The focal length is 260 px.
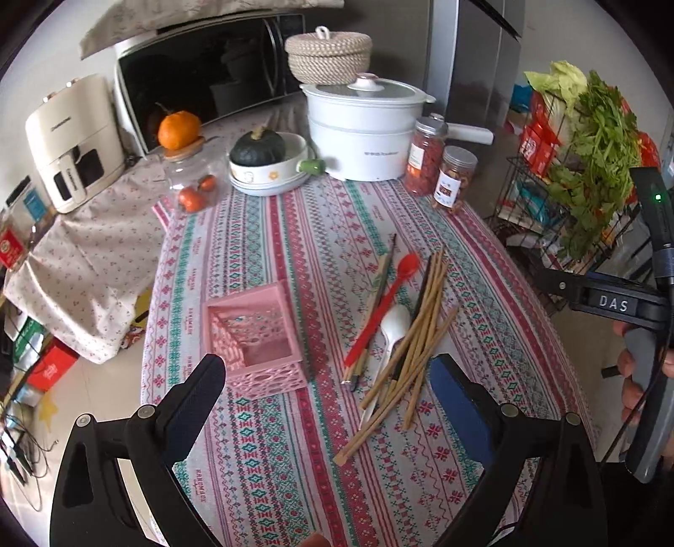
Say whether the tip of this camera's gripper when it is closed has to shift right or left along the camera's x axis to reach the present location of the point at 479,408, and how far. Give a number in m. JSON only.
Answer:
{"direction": "right", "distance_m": 0.050}

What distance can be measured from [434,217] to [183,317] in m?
0.446

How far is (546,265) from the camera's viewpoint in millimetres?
439

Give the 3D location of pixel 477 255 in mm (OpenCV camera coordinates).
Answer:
(244, -48, 377)

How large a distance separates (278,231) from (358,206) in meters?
0.150

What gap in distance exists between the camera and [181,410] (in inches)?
2.68

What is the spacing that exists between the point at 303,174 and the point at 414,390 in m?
0.405

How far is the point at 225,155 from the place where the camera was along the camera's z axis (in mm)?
471

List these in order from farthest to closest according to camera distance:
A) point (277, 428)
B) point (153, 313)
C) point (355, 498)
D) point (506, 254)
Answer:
1. point (506, 254)
2. point (153, 313)
3. point (277, 428)
4. point (355, 498)

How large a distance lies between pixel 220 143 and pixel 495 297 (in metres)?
0.587

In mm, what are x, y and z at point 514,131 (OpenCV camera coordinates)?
(1893, -1561, 1788)

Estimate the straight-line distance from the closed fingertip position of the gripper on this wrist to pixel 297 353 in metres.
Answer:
0.068

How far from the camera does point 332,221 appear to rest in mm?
427

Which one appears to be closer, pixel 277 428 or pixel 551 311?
pixel 277 428

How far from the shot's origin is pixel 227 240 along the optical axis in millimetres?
408

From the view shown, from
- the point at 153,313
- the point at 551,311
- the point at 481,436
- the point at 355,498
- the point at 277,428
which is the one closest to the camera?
the point at 481,436

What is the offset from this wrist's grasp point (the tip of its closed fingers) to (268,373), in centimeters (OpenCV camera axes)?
(-5.2, 4.1, 7.6)

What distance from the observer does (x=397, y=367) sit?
0.911 feet

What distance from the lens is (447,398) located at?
0.090 meters

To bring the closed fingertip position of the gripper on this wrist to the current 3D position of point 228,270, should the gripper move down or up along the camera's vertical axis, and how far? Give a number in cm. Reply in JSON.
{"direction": "up", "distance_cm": 5.6}

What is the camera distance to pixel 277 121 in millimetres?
629

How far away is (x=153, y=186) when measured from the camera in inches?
19.55

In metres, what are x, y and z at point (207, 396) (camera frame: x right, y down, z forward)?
(-0.049, 0.044, 0.088)

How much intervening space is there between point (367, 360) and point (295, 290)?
13.5cm

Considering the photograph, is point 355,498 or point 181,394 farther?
point 355,498

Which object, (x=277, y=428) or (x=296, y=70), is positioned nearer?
(x=277, y=428)

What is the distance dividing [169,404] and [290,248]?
0.342 metres
